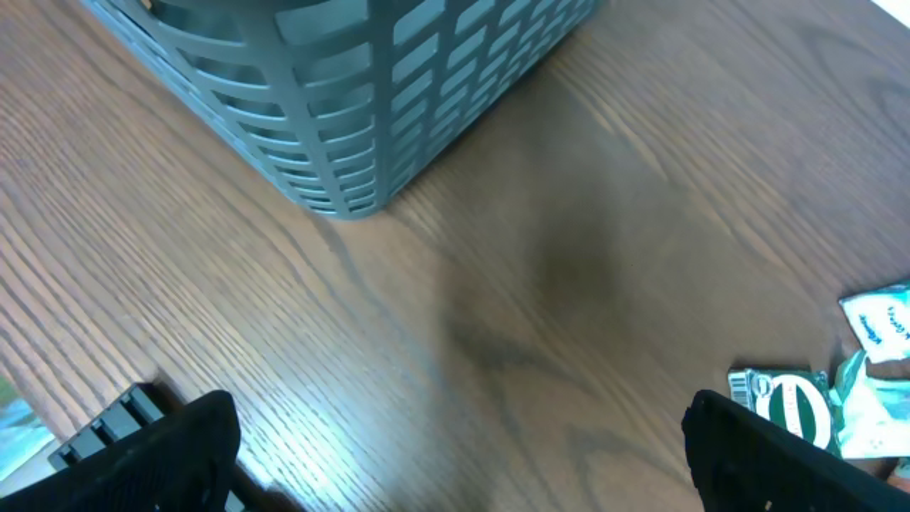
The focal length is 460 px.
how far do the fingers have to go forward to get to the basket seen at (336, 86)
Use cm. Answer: 10.8
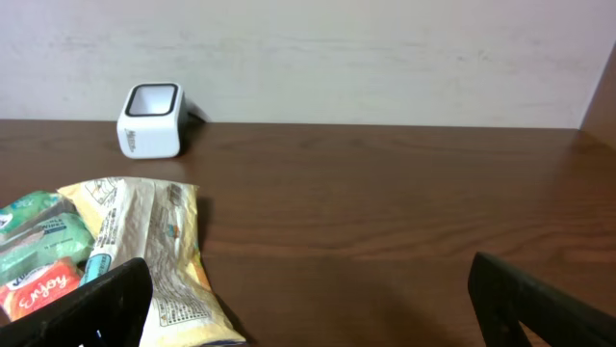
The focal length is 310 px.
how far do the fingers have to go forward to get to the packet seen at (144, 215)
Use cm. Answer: 15.6
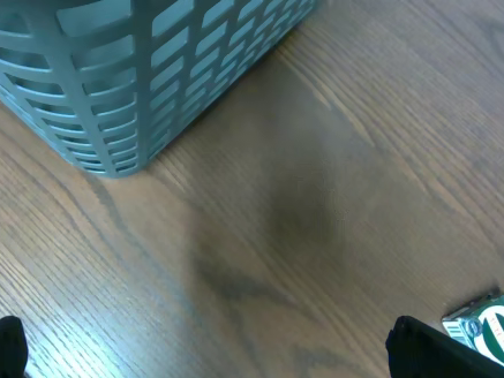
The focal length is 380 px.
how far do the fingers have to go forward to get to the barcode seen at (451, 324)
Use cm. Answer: 18.6
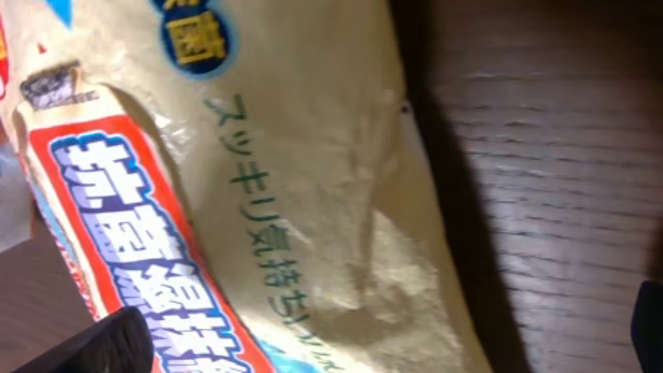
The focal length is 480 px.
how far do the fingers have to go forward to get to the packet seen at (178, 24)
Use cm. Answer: 0.7
